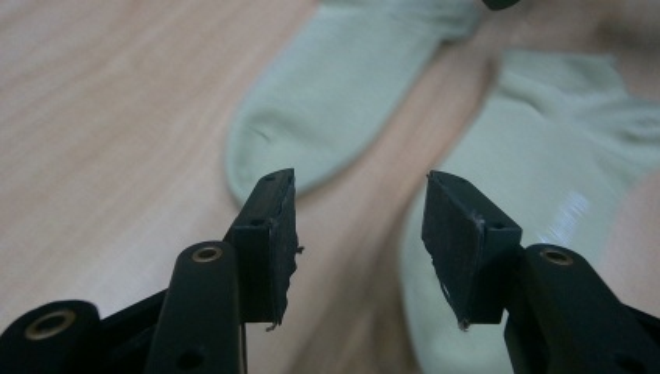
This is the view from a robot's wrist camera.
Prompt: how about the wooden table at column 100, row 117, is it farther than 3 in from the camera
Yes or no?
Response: yes

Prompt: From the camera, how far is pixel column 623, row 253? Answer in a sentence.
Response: It's roughly 5.8 in from the lens.

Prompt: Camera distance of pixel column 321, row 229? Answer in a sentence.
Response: The depth is 5.9 in.

